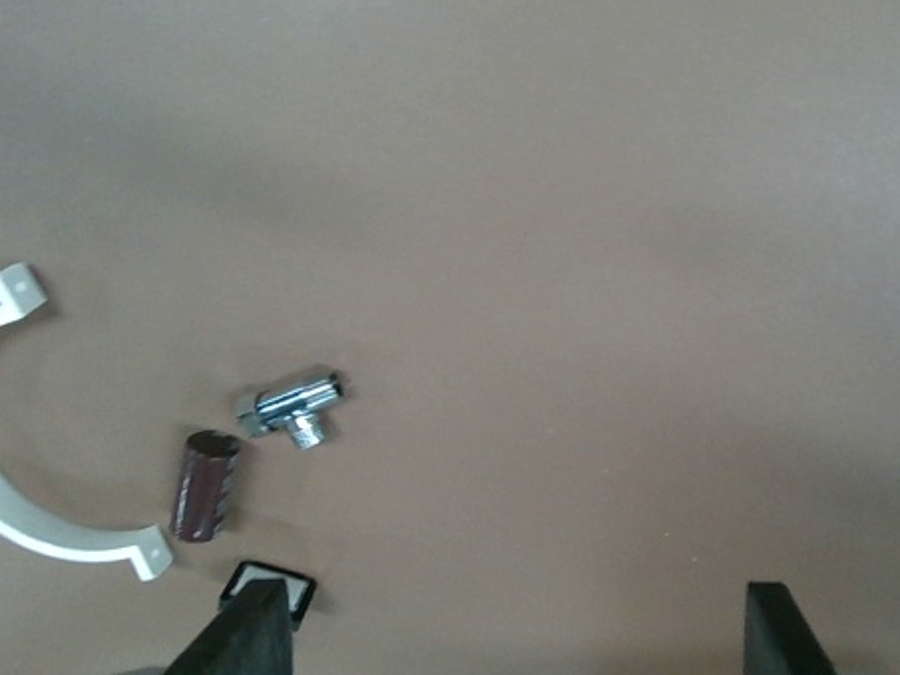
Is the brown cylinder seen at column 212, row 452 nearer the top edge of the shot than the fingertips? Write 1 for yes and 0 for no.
1.

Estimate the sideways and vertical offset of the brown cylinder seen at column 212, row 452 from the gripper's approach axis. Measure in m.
Left 0.194 meters; down 0.031 meters.

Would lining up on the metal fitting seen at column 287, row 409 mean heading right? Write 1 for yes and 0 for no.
0

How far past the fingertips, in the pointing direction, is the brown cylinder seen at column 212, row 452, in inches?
About 10.9 inches.

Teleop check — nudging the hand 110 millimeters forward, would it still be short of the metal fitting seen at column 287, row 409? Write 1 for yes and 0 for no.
1

